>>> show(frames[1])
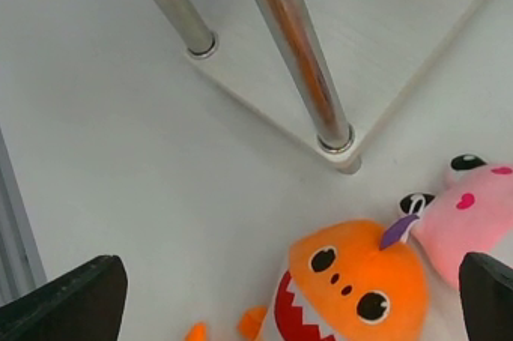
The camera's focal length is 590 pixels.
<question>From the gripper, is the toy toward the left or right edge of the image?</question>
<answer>right</answer>
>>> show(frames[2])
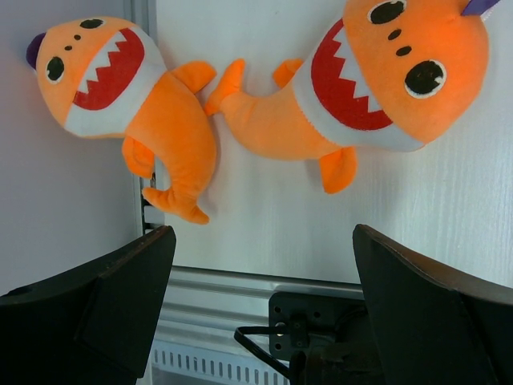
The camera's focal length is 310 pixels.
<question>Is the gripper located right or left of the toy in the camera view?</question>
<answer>right</answer>
